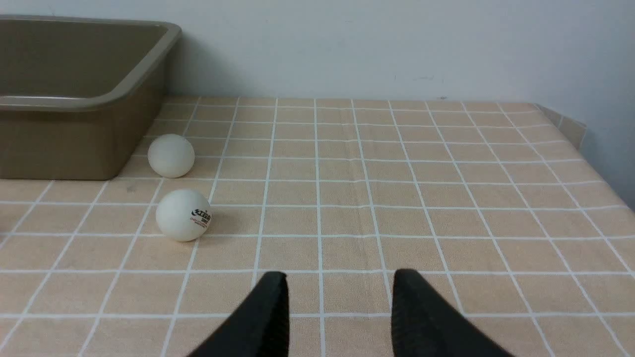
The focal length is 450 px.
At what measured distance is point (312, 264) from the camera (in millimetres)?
338

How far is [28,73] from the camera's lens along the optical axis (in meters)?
0.527

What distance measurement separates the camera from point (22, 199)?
0.387m

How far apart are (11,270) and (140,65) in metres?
0.197

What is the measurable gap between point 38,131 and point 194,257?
164 millimetres

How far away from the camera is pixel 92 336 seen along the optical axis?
0.280 m

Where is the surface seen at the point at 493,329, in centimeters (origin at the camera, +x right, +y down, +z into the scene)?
(10.9, 9.5, 29.8)

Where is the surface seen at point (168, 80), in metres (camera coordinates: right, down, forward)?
(-0.196, -0.131, 0.558)

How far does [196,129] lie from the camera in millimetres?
500

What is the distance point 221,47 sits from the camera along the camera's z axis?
54.5cm

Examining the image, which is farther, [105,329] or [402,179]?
[402,179]

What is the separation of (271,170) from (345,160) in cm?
7.7

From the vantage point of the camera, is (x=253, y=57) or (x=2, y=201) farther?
(x=253, y=57)

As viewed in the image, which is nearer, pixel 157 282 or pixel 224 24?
pixel 157 282

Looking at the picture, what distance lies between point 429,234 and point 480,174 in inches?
4.63

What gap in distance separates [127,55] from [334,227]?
1.100ft

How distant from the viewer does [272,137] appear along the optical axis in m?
0.495

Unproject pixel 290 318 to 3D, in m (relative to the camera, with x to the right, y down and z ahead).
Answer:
(-0.024, 0.087, 0.297)

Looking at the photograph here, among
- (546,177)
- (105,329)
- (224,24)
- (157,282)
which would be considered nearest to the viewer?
(105,329)

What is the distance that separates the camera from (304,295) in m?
0.314

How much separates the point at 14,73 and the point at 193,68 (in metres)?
0.202

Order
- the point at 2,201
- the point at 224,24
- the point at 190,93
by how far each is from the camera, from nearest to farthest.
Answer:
the point at 2,201, the point at 224,24, the point at 190,93

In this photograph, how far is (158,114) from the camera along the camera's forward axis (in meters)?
0.522
